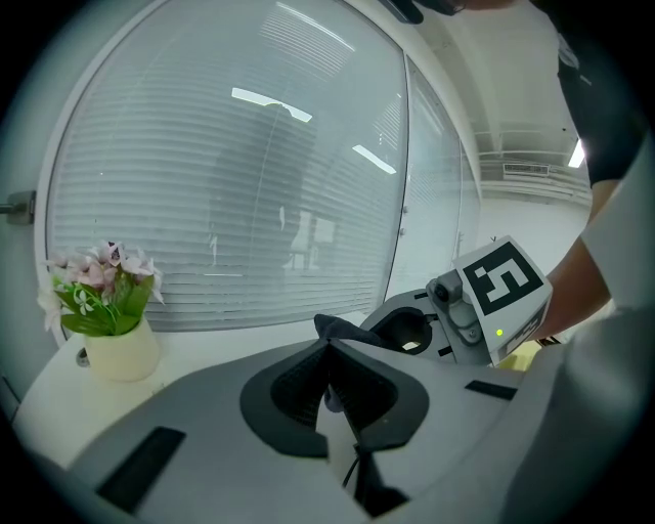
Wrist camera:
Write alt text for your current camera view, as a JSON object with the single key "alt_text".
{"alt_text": "Fisheye view over a grey and black gripper, with a pot of pink and white flowers on a white surface beside a large window with blinds, and a person's arm at the right."}
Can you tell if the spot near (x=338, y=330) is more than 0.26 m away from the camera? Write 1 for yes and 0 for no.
0
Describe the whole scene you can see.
You are looking through a fisheye lens over a grey gripper with black fingers, in a room with large glass panes and white blinds. A pale pot of pink and white flowers with green leaves stands on a white surface to the left. On the right, a person in dark clothing has an arm near a grey device marked with a black and white square pattern.
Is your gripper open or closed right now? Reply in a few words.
It looks mostly closed.
